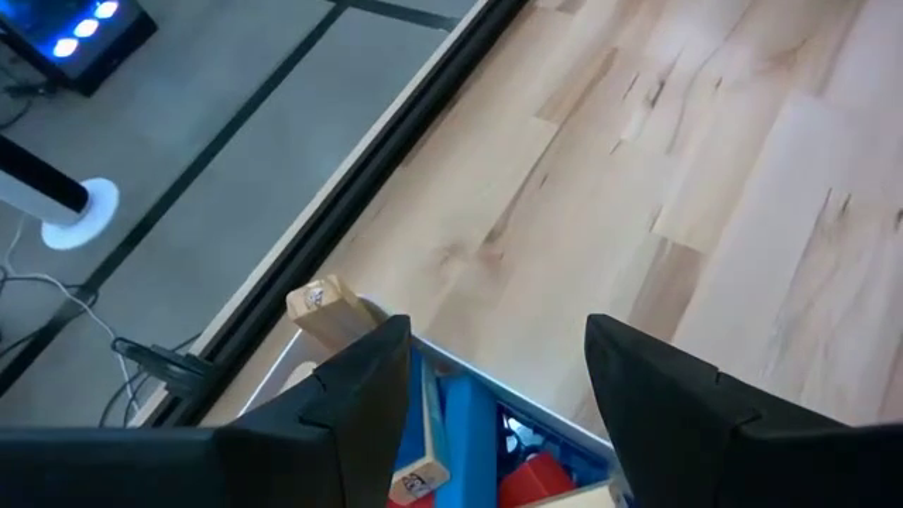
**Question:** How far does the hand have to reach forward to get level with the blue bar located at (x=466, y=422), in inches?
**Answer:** around 2.7 inches

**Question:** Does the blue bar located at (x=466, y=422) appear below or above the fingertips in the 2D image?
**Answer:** below

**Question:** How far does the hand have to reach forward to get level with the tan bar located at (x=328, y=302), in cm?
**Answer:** around 8.0 centimetres

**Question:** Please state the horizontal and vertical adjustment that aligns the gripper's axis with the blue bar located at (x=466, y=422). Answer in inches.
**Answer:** 0.2 inches left, then 3.2 inches down

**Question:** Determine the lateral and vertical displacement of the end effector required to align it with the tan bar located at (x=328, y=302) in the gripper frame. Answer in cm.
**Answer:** 6.5 centimetres left, then 2.9 centimetres down

